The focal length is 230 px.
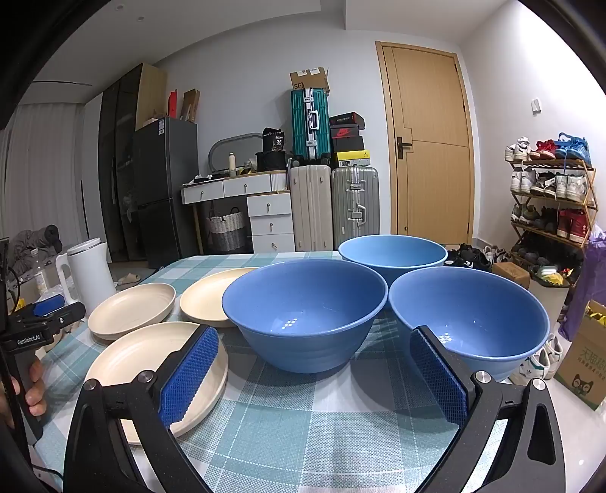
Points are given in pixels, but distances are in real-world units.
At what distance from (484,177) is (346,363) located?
2826 mm

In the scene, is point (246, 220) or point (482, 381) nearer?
point (482, 381)

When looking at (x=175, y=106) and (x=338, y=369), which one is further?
(x=175, y=106)

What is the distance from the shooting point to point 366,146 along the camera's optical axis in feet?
7.18

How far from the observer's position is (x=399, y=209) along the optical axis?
239.8 centimetres

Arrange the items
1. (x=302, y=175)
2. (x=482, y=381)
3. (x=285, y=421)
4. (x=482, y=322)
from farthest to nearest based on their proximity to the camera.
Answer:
(x=302, y=175) > (x=482, y=322) > (x=285, y=421) > (x=482, y=381)

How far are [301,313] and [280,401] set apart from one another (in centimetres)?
14.9

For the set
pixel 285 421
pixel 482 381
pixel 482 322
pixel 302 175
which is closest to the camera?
pixel 482 381

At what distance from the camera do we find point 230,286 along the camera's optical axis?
10.67 inches

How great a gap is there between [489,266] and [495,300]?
69.47 inches

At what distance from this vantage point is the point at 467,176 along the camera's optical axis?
84.43 inches

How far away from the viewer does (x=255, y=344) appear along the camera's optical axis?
206 mm

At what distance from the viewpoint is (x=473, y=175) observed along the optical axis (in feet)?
6.96

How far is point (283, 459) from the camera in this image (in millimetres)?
142

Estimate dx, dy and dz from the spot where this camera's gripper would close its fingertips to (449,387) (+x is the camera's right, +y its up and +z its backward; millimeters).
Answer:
(47, -9, 66)

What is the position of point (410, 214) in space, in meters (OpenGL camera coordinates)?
(1.075, 0.517, -2.404)

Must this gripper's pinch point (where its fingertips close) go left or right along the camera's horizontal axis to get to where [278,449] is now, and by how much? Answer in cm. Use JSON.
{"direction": "left", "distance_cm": 3.2}

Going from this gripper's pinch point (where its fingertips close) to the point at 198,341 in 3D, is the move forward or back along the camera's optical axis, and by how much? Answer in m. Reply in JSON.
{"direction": "back", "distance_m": 0.046}

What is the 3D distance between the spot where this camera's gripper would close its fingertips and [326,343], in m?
0.07

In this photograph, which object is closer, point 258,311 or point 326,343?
point 326,343

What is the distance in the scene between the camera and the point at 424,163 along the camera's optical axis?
2.18 meters

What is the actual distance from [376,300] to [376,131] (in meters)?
2.42

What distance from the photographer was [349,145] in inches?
74.07

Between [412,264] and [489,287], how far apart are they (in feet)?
0.63

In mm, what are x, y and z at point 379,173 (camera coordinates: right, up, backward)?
(698, 933, -2282)

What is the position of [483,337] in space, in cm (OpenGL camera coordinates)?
(21.7, -9.7, -22.7)

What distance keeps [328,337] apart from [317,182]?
1.82 meters
